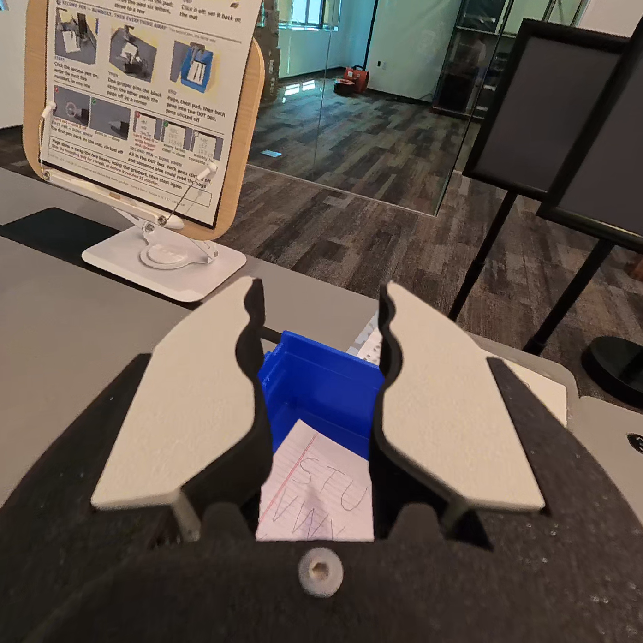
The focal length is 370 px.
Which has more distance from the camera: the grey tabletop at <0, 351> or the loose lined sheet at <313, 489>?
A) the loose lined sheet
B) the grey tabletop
B)

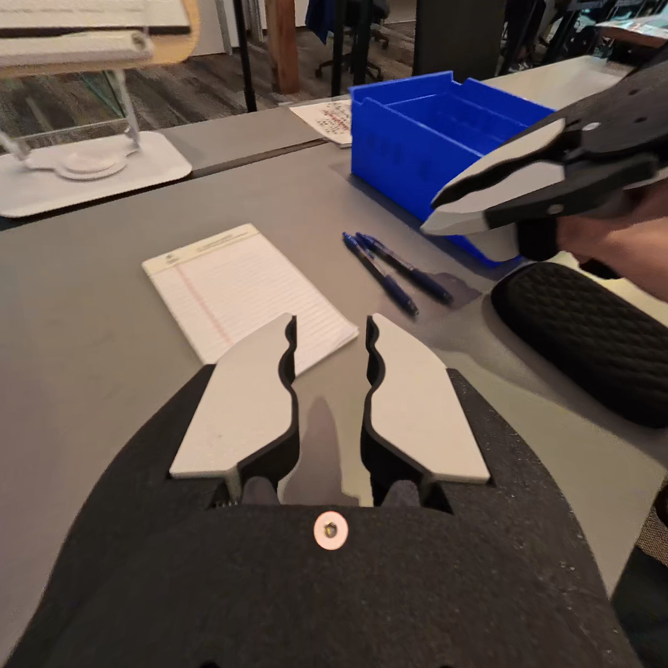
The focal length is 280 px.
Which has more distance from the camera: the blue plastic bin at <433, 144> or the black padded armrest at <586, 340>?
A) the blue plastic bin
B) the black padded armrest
A)

